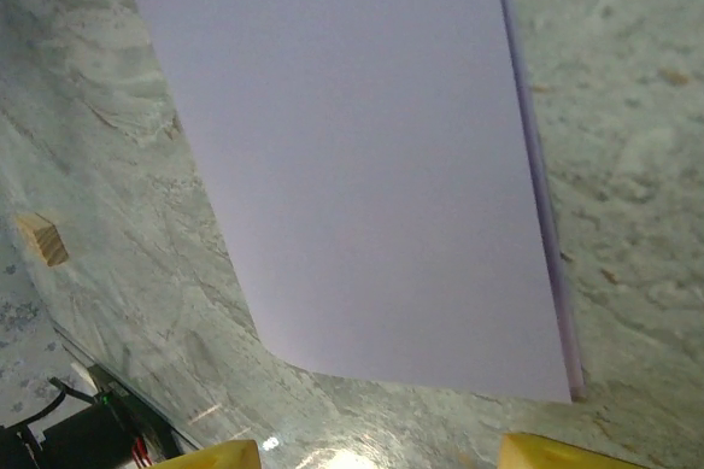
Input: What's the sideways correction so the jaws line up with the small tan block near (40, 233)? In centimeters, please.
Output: left by 24.1 cm
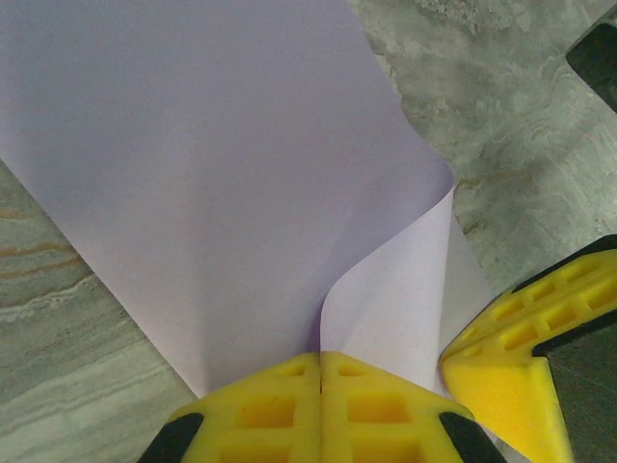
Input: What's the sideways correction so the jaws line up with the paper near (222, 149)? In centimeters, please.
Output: left by 2.4 cm
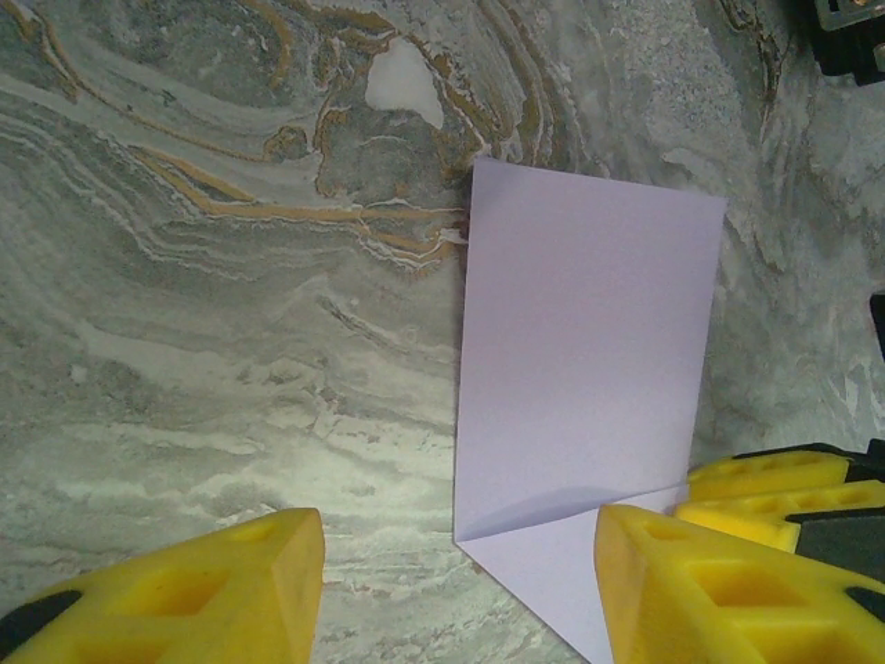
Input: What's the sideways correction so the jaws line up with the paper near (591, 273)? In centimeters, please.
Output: right by 4.3 cm
